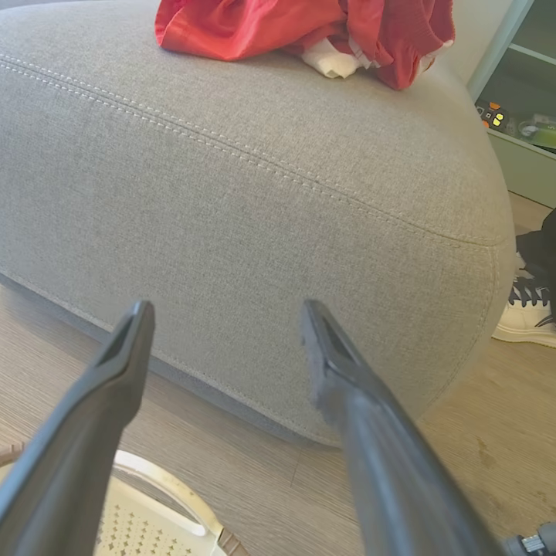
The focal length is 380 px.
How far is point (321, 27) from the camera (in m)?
0.330
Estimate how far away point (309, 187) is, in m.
0.252
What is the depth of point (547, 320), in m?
0.702
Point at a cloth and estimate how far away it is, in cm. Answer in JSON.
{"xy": [390, 32], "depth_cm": 33.0}
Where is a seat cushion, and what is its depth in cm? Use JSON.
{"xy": [215, 188], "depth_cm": 26.6}
